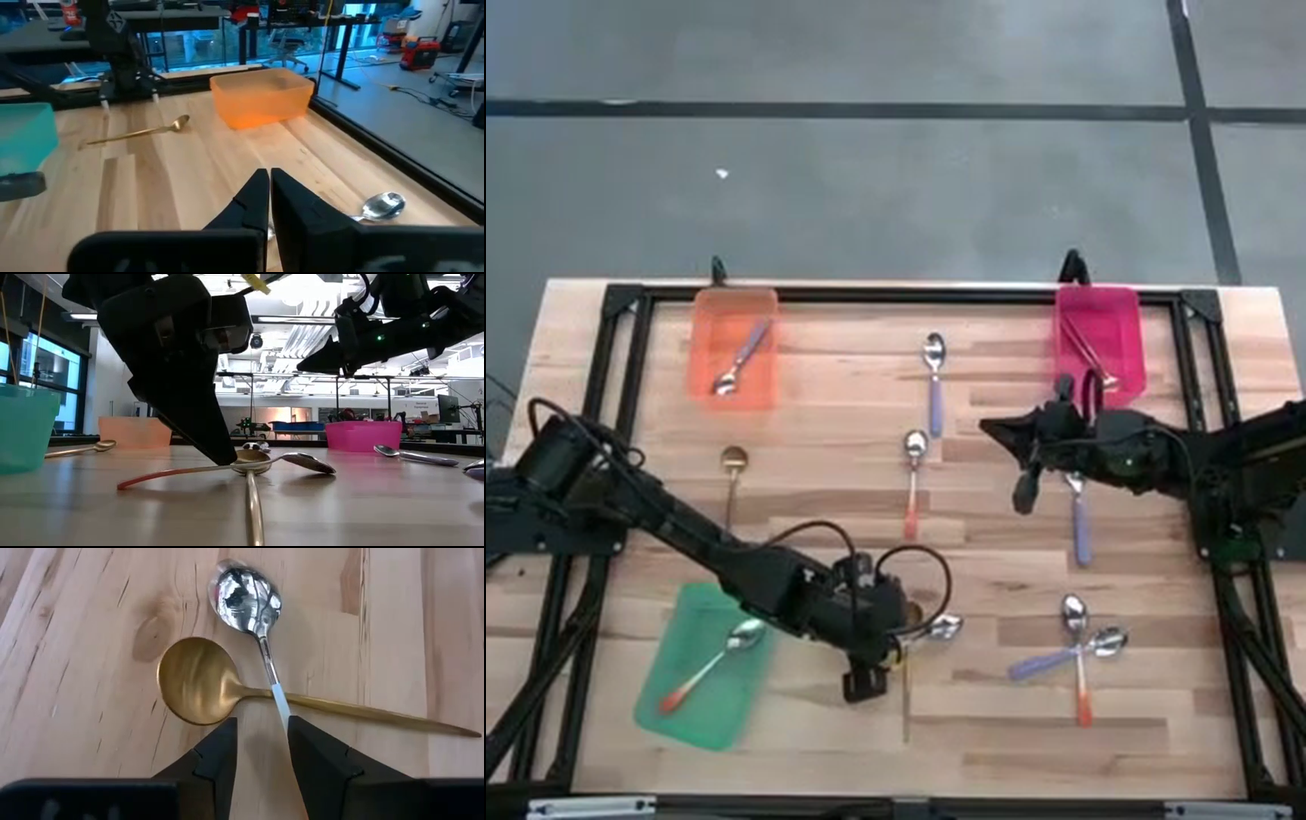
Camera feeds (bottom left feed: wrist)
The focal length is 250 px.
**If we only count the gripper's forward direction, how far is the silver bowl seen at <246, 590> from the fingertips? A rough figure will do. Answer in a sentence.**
The axial distance from the jaws to the silver bowl seen at <246, 590> is 14 mm.

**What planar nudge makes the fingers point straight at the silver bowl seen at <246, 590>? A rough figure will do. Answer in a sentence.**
To aim the arm at the silver bowl seen at <246, 590>, jog it 9 mm to the left and 58 mm up.

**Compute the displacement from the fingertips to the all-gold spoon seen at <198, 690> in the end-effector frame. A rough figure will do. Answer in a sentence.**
The gripper-frame move from the fingertips to the all-gold spoon seen at <198, 690> is 27 mm to the left, 23 mm up and 11 mm back.

